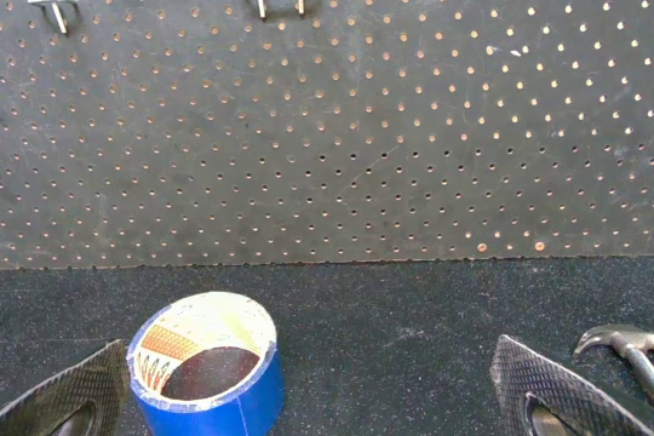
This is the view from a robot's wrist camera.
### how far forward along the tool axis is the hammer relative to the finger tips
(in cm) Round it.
Along the gripper's pointing direction, the hammer lies ahead of the fingertips by 12 centimeters.

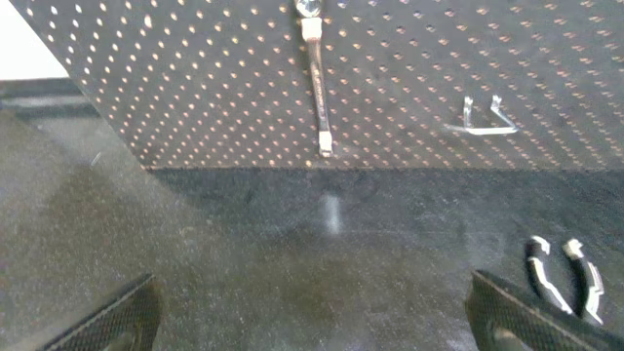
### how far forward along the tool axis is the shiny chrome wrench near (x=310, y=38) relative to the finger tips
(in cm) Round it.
Along the gripper's pointing direction, the shiny chrome wrench near (x=310, y=38) lies ahead of the fingertips by 23 centimeters.

